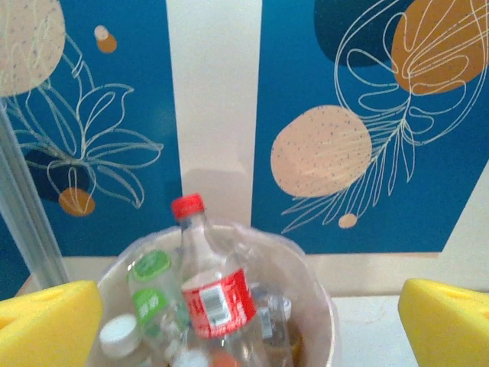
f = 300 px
### Left/right offset of the green label at <151, 267> with respect to the end effector?
a: right: 106 mm b: left: 106 mm
b

### In this image, is the white cap at <120, 335> less than 200 mm from the tips of the fingers?
a: No b: Yes
a

### How far are the gripper fingertips from the red label at <218, 302>?
a: 88 mm b: 130 mm c: 59 mm d: 193 mm
d

### After a 300 mm push forward along its pointing axis, is the end effector still shy of the green label at <151, 267>?
a: No b: Yes
a

